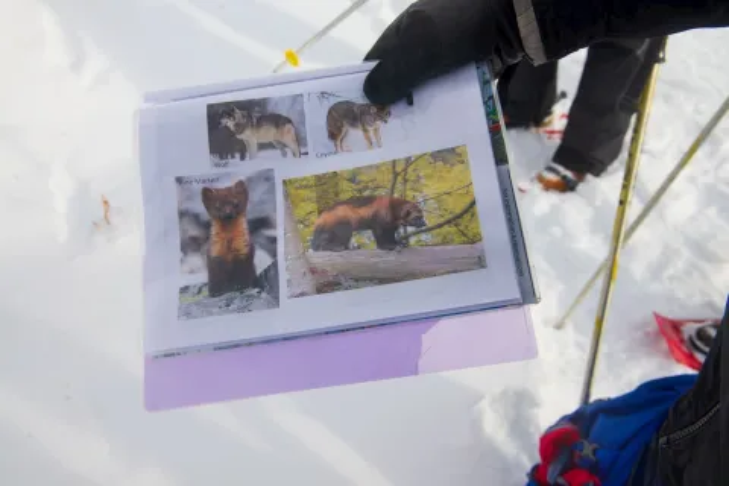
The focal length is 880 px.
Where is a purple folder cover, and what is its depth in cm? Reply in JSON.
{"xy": [339, 359], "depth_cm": 63.8}
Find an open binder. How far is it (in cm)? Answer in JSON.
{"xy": [325, 234], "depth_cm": 66.4}
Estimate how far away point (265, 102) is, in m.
0.688
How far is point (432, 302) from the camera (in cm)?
63.2
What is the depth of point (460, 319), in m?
0.638
